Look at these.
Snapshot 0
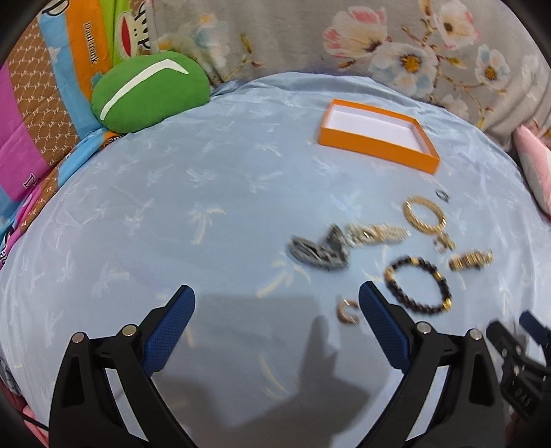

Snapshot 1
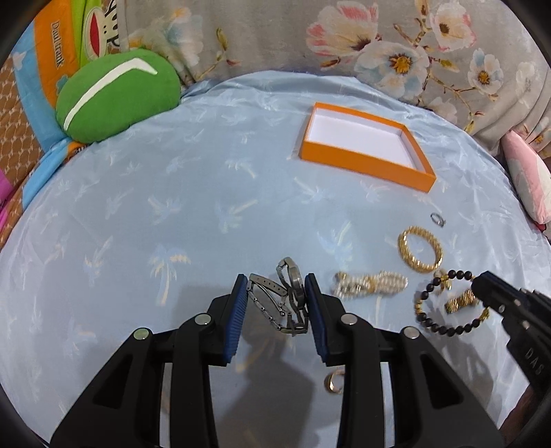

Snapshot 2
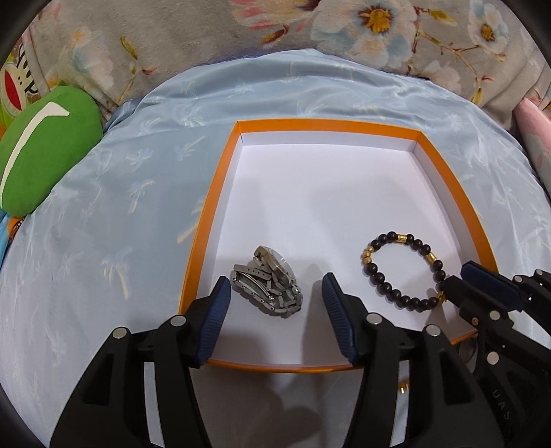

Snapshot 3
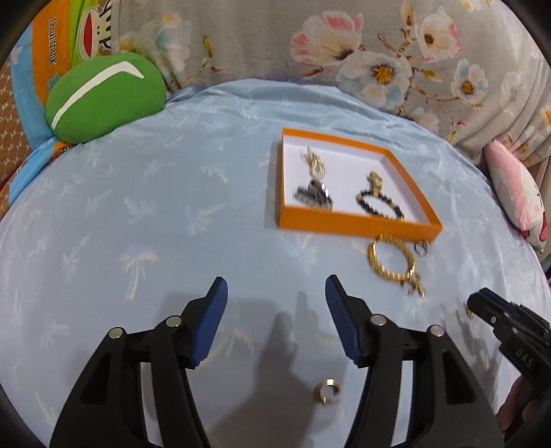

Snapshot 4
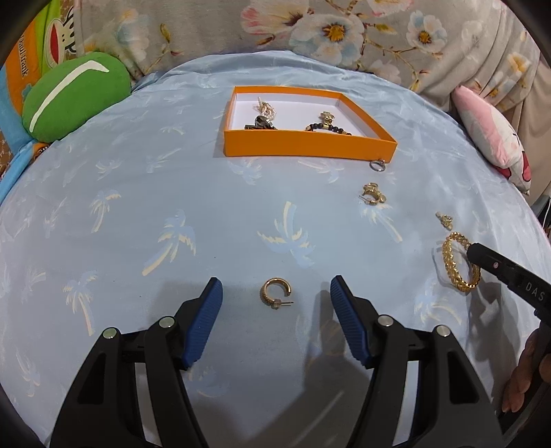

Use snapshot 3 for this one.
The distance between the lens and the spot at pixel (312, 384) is 113 millimeters.
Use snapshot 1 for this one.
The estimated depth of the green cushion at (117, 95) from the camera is 319 millimeters.
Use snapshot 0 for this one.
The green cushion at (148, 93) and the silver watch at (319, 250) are 585 millimeters apart.
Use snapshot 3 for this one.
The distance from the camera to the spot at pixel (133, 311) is 129 millimeters.
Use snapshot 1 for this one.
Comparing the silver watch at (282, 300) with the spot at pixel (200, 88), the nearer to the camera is the silver watch at (282, 300).
